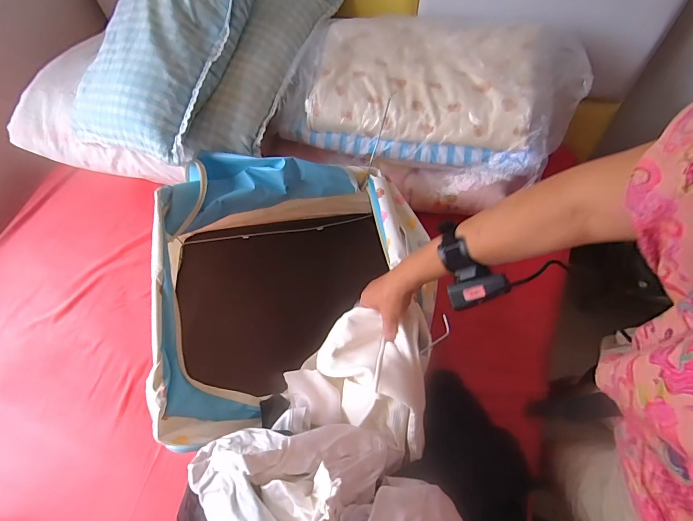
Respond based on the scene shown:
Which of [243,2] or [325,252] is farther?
[325,252]

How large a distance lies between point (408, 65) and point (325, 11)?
10.43 inches

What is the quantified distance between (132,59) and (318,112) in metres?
0.352

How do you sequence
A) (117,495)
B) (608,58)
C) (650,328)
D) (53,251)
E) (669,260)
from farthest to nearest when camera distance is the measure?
(53,251), (608,58), (117,495), (650,328), (669,260)

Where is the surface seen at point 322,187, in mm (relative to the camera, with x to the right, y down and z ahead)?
(-48, -144, 724)

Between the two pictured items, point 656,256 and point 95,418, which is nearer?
point 656,256

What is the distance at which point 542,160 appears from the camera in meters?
0.698

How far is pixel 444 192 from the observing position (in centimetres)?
79.7

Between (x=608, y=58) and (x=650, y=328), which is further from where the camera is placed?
(x=608, y=58)

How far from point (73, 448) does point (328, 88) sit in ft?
2.862

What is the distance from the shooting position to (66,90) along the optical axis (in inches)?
30.98

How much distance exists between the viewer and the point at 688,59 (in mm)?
850

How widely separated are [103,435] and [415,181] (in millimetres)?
819

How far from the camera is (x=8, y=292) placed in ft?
2.844

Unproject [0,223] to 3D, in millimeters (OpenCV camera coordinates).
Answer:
(-1001, -109, 1028)

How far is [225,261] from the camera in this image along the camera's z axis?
89.1 cm

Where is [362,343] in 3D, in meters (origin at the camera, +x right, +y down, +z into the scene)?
(0.023, 0.125, 0.580)

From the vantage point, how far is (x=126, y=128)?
2.132ft

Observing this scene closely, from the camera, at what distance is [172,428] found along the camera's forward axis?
504mm

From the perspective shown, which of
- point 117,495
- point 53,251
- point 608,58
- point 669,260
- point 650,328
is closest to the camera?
point 669,260

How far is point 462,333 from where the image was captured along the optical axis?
772 mm

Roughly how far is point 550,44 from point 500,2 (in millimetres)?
187

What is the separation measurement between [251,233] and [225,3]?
472 millimetres
